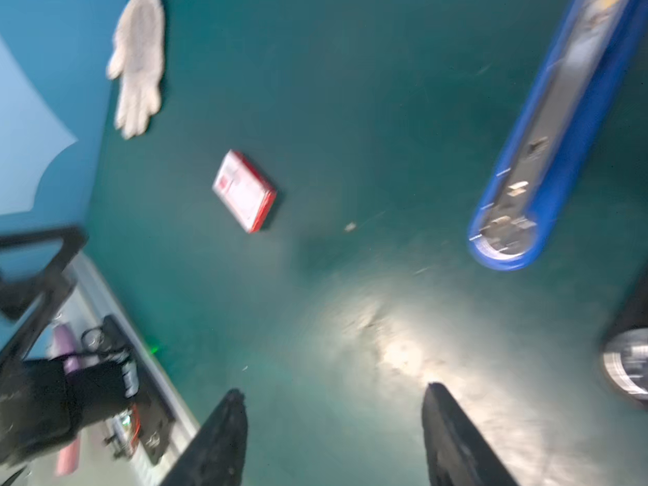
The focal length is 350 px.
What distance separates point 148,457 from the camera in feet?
1.43

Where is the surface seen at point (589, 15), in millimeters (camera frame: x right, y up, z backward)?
(117, 94, -143)

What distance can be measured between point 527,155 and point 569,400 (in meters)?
0.12

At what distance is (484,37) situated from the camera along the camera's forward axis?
196 mm

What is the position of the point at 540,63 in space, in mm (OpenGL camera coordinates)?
(119, 92, -181)

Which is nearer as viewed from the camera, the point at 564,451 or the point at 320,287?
the point at 564,451

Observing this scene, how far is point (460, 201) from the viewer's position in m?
0.21

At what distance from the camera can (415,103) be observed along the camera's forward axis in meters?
0.23

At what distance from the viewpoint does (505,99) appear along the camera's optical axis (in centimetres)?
19.2

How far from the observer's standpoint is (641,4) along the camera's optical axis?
148mm

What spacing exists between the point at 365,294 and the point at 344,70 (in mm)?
159

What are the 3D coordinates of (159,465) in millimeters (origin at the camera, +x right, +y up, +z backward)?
(-190, -238, -435)

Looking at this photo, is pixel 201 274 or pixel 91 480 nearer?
pixel 201 274

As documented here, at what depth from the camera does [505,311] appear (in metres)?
0.20

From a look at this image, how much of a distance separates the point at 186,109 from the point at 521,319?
1.275 feet

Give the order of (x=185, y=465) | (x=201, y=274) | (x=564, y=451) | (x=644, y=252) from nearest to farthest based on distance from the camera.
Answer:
(x=185, y=465), (x=644, y=252), (x=564, y=451), (x=201, y=274)

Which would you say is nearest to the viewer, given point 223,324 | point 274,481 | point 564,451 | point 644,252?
point 644,252

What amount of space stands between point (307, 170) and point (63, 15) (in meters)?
0.50

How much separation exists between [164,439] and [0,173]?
1.478 ft

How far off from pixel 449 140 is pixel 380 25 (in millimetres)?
98

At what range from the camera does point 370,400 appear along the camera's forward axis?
25.6 cm

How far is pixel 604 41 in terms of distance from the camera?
143 mm

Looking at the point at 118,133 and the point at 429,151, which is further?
the point at 118,133
